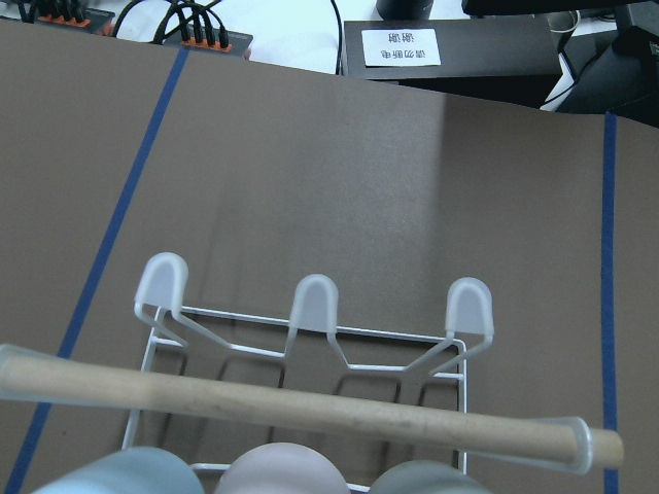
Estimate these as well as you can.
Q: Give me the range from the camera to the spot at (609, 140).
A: Approx. 429 mm.
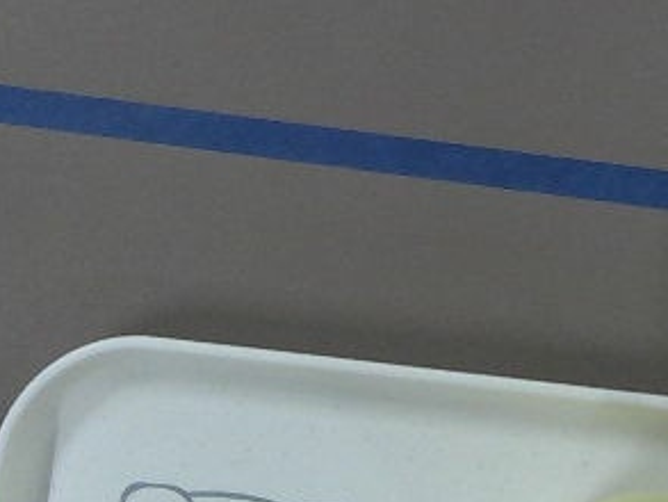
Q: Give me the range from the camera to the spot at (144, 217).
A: Approx. 271 mm.
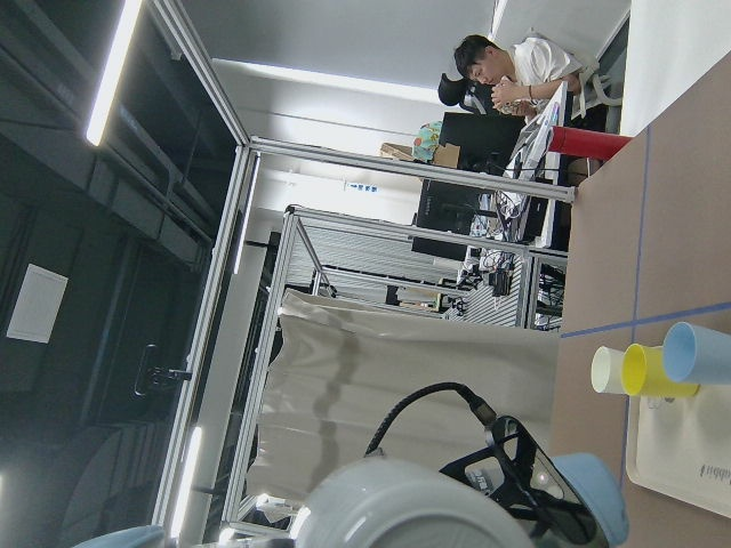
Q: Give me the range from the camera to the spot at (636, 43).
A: Approx. 1425 mm.
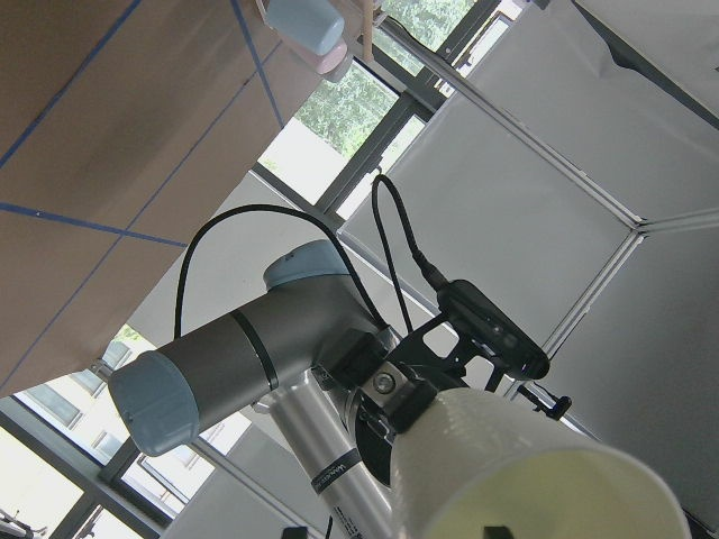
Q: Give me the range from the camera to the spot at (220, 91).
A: Approx. 910 mm.
